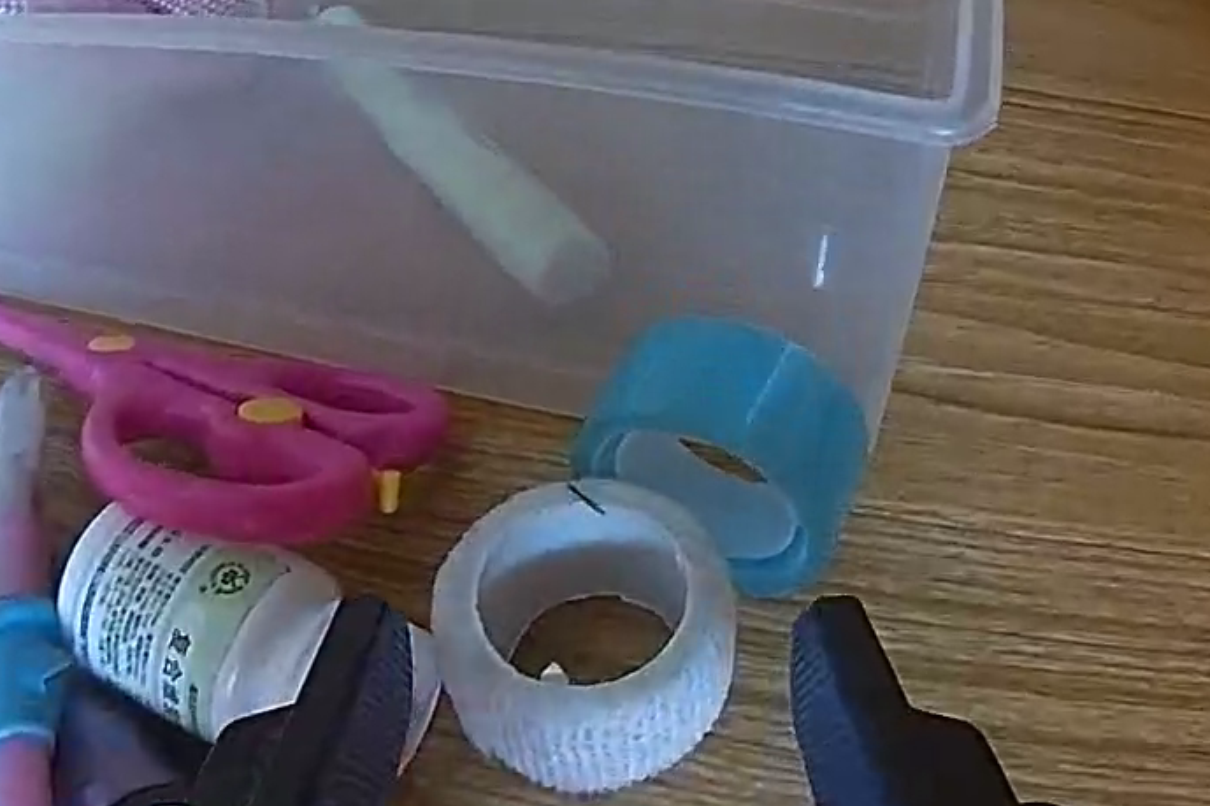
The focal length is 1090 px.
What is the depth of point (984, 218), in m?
0.214
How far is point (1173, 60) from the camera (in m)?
0.249
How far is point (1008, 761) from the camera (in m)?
0.139
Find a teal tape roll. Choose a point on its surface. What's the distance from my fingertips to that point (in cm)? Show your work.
Where the fingertips would meet: at (607, 652), depth ≈ 12.9 cm
Teal tape roll: at (734, 388), depth ≈ 14.4 cm
Ahead = object depth - fingertip depth = 14.4 - 12.9 = 1.5 cm
Right of the fingertips ≈ 1.7 cm
Down from the fingertips ≈ -3.2 cm
Distance = √(ahead² + right² + down²) = √(1.5² + 1.7² + (-3.2)²) = 3.9 cm
